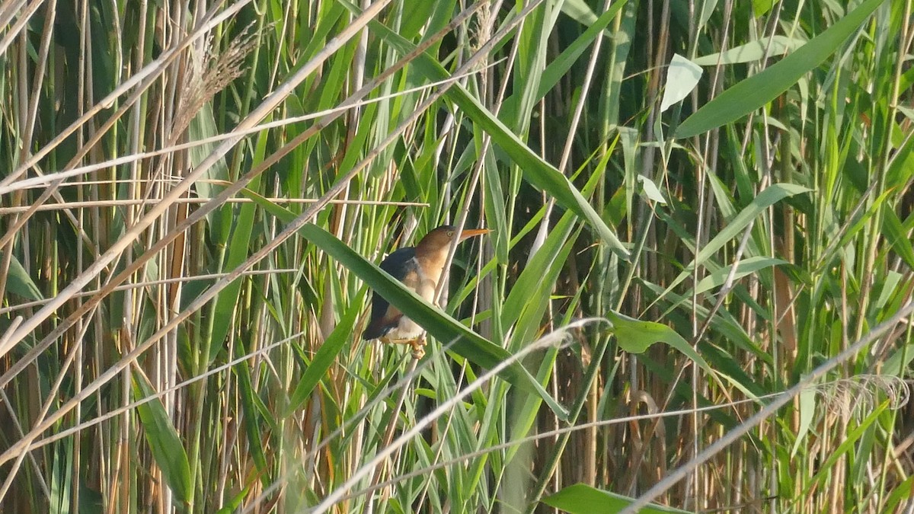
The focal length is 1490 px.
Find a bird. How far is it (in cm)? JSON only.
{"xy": [416, 279], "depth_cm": 212.3}
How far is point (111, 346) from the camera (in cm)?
182.8
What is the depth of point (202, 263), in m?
1.843
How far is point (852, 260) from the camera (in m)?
2.124
